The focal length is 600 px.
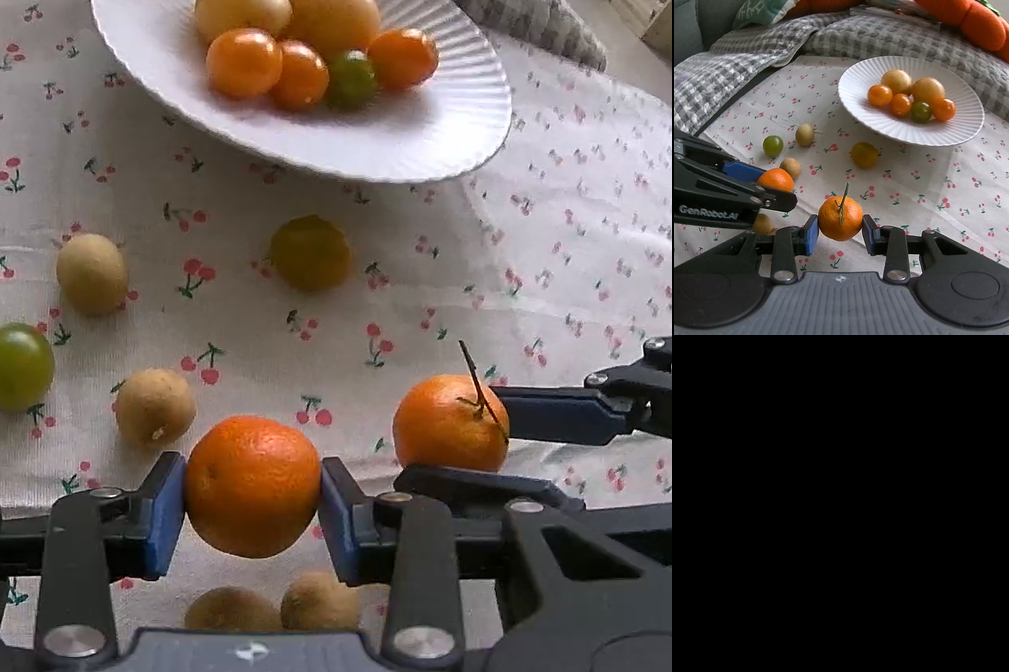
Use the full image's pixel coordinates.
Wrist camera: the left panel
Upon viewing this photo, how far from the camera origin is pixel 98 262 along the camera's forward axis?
187 millimetres

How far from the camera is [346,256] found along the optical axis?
23.1cm

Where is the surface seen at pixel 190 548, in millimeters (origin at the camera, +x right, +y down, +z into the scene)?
(-45, 68, 178)

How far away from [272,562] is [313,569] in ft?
0.046

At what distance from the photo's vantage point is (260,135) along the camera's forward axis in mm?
218

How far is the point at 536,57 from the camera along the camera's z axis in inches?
15.99

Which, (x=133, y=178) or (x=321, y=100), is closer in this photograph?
(x=133, y=178)

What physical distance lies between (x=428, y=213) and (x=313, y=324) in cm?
9.1

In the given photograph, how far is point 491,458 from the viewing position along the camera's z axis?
17.4 centimetres

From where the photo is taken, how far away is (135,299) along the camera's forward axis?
0.682ft

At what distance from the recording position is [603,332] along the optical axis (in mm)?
301

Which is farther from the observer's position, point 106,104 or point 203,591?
point 106,104

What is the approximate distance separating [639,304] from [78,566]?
1.120 ft

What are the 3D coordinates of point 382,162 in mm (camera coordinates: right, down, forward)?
(20, -70, 233)

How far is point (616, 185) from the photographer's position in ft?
1.249

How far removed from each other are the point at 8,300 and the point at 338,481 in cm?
13.7

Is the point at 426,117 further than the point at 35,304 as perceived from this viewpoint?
Yes
